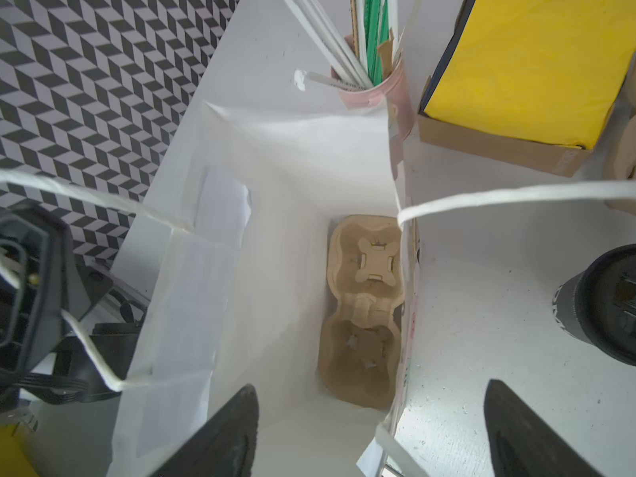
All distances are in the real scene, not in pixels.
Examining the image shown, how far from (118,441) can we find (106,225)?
632 mm

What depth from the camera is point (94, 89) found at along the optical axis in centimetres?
58.1

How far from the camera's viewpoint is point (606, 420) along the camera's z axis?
0.224 meters

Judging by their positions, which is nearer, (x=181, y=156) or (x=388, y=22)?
(x=388, y=22)

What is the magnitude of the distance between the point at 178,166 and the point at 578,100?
26.74 inches

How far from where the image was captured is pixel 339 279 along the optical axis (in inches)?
12.97

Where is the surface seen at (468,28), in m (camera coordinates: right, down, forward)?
(0.215, -0.280, 0.364)

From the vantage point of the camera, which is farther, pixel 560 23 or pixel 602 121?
pixel 560 23

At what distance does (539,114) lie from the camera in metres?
0.287

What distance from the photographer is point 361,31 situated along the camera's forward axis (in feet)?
1.072

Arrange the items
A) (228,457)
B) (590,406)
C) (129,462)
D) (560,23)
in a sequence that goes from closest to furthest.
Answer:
(228,457) < (129,462) < (590,406) < (560,23)

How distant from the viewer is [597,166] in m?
0.281

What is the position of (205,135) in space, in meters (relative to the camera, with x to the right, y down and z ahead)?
(-0.065, -0.057, 0.175)

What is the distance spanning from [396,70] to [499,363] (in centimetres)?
34.7

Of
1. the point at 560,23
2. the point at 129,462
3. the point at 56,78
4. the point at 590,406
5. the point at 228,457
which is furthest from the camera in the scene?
the point at 56,78

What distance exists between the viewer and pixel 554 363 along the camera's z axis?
0.837 feet

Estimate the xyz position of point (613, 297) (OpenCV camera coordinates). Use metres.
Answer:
(0.222, 0.041, 0.168)

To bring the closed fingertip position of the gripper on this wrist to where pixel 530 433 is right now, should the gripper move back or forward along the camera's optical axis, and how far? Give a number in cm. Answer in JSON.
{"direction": "back", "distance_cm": 3.4}

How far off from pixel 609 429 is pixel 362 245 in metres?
0.314

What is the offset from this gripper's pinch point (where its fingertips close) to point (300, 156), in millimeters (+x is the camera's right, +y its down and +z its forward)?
(-24, -109, 108)

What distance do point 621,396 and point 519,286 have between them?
5.37 inches

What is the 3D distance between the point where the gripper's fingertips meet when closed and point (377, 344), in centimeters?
24.8

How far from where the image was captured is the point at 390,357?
305mm

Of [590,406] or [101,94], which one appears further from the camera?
[101,94]

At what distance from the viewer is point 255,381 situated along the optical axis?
0.229 metres

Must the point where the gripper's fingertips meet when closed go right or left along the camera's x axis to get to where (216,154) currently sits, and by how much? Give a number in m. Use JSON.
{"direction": "left", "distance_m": 0.075}

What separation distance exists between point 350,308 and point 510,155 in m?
0.275
